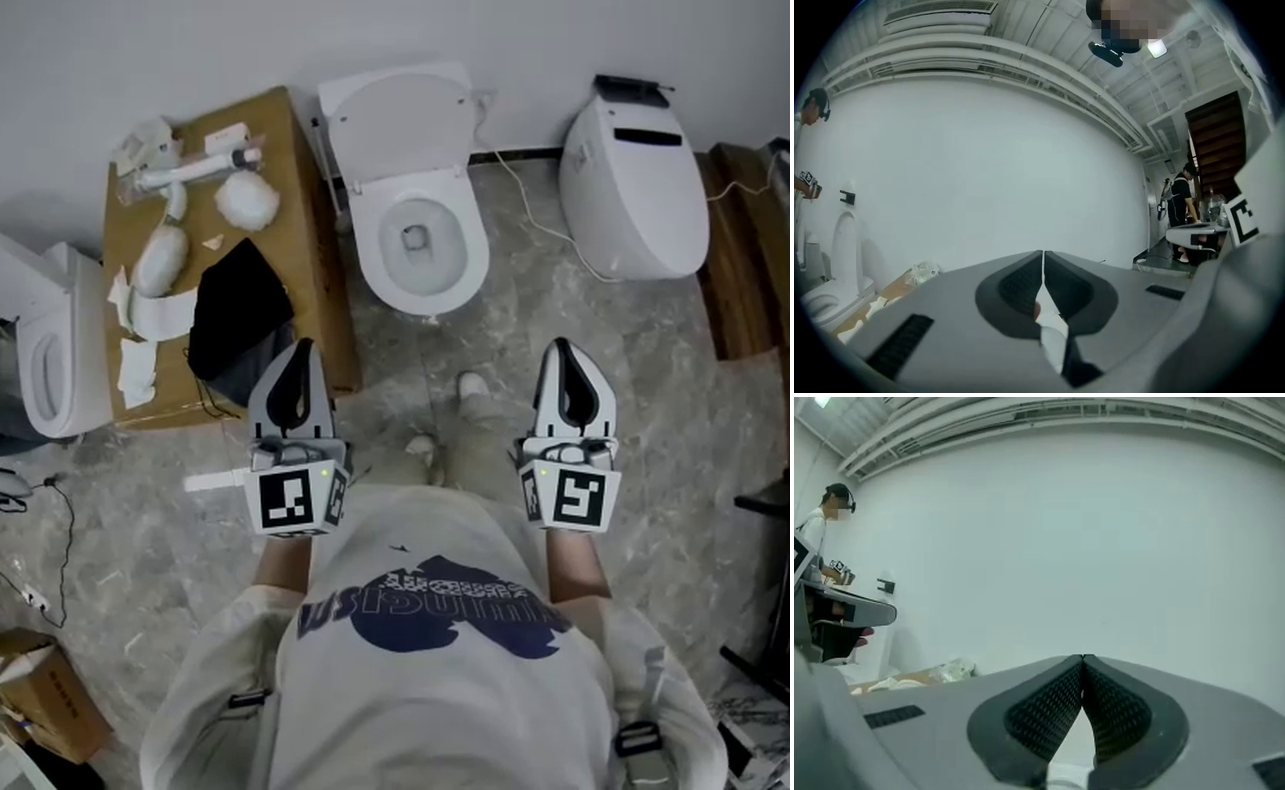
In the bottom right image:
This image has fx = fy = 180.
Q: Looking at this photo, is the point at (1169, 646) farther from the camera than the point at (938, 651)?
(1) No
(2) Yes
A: (1) No
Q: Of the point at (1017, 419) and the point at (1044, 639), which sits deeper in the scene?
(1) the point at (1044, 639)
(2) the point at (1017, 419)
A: (2) the point at (1017, 419)
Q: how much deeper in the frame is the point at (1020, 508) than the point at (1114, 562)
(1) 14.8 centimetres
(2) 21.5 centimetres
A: (2) 21.5 centimetres
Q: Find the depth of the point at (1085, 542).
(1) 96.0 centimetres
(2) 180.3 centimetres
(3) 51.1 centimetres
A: (1) 96.0 centimetres
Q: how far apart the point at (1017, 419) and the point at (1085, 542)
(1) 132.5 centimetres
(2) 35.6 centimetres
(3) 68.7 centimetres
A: (1) 132.5 centimetres
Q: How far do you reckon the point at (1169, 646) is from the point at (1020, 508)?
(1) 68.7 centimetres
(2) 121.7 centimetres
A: (2) 121.7 centimetres
